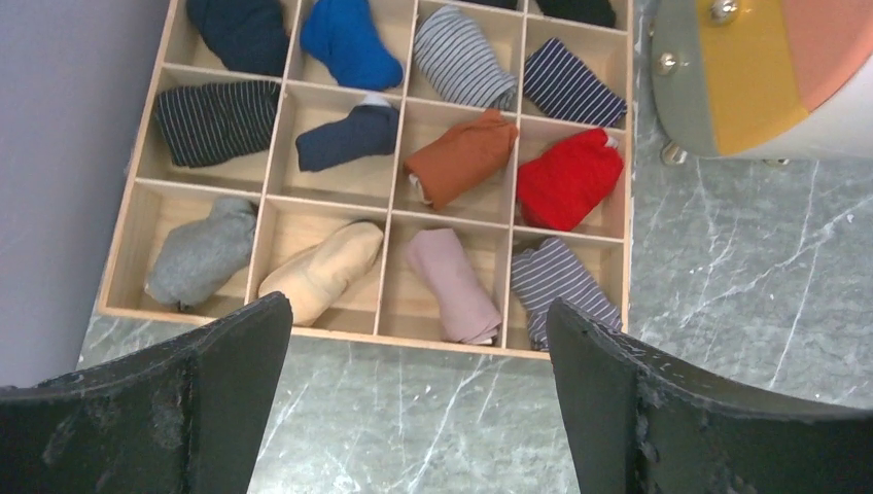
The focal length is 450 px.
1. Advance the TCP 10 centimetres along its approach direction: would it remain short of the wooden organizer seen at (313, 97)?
Yes
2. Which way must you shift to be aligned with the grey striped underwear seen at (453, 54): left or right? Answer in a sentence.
For the grey striped underwear seen at (453, 54), it's right.
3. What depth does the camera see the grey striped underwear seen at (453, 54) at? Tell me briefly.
About 42.1 centimetres.
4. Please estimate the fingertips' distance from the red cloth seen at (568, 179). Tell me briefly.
Around 30.8 centimetres to the red cloth.
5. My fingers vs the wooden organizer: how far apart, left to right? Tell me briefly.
Best guess: 11.1 centimetres left.
